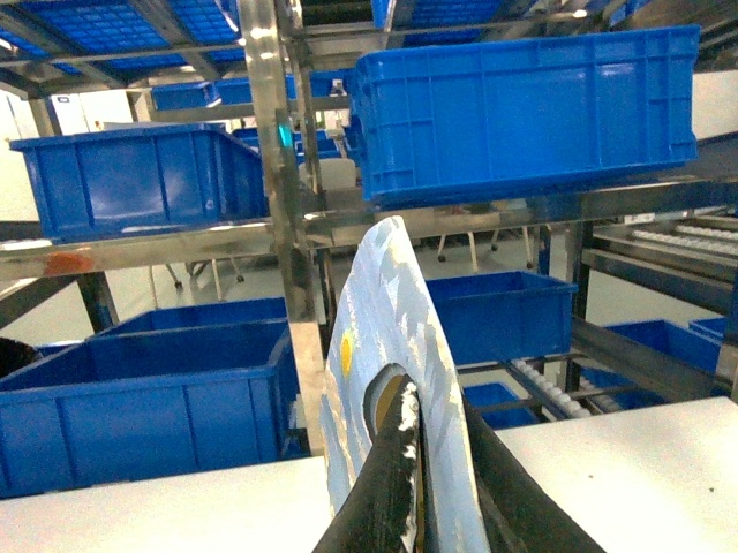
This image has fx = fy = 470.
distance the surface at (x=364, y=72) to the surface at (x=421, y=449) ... 54 centimetres
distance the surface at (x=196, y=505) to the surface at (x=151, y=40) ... 86 centimetres
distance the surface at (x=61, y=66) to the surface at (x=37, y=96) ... 15 centimetres
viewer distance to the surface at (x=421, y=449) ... 9 centimetres
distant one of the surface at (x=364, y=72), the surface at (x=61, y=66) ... The surface at (x=61, y=66)
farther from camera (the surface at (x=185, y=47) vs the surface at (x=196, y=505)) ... The surface at (x=185, y=47)
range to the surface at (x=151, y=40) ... 91 centimetres
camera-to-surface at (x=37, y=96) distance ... 109 centimetres
